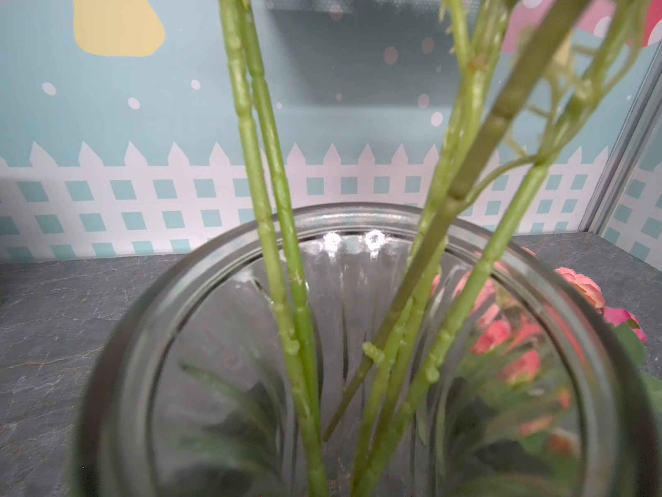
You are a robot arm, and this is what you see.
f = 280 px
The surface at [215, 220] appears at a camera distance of 50.6 cm.
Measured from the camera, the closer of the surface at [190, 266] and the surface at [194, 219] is the surface at [190, 266].
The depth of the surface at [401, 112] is 44.7 cm.
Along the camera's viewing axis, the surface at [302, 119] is 44.2 cm out.
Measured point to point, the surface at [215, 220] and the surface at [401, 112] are 36.3 cm apart.
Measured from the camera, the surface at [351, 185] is 49.7 cm away.
